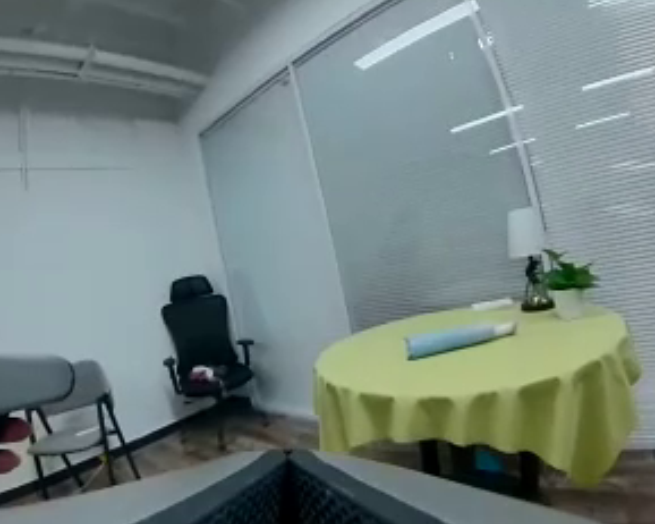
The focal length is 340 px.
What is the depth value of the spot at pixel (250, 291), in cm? 254.0 cm
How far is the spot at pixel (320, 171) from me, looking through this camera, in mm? 2037 mm
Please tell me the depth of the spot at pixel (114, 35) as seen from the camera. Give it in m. 2.242 m
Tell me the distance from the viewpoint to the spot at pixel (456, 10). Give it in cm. 145.1 cm
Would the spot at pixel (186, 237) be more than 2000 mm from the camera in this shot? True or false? True
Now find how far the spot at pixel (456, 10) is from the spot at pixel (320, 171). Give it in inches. 44.8 in
